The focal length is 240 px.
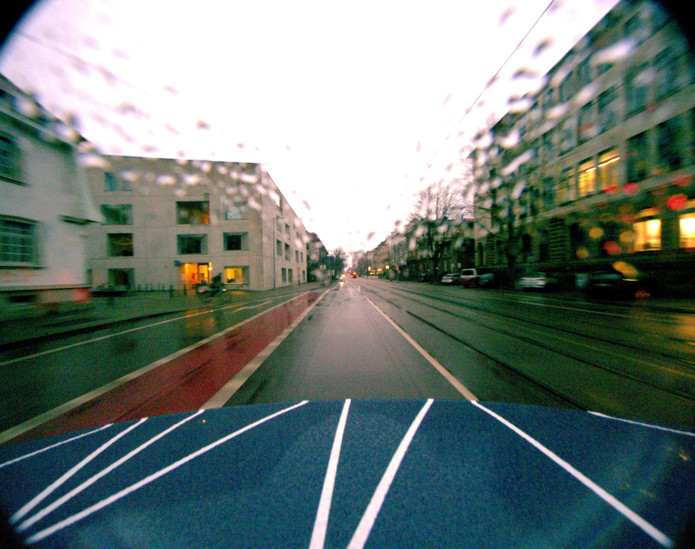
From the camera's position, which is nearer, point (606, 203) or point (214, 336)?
point (214, 336)

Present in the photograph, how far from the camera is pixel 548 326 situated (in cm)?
787

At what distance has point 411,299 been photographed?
16.5 meters

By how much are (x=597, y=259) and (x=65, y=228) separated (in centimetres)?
3290

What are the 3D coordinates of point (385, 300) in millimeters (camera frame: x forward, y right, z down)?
(16164, 2406, 1509)

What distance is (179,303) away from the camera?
50.0 ft

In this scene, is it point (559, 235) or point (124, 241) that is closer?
point (559, 235)

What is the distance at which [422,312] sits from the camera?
1079 centimetres

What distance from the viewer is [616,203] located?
17.4 metres

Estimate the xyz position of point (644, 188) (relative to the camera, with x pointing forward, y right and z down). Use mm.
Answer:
(15689, 19006, -5688)

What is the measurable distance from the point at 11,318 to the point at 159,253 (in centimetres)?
1893

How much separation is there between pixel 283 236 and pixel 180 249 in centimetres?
1249

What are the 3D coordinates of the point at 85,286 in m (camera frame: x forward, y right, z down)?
(11.65, -12.58, 0.45)

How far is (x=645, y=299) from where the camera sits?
13.9 meters

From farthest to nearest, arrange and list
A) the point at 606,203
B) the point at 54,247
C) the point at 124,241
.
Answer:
the point at 124,241
the point at 606,203
the point at 54,247

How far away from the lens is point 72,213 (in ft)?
36.8

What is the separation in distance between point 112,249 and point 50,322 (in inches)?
895

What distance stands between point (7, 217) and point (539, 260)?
35.2 m

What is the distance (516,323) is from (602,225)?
18.1 meters

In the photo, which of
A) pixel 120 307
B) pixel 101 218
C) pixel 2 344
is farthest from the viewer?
pixel 120 307

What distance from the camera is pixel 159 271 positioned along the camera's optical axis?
25.9 m

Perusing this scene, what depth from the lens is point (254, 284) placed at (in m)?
26.1

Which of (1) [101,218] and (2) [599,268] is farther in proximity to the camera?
(2) [599,268]
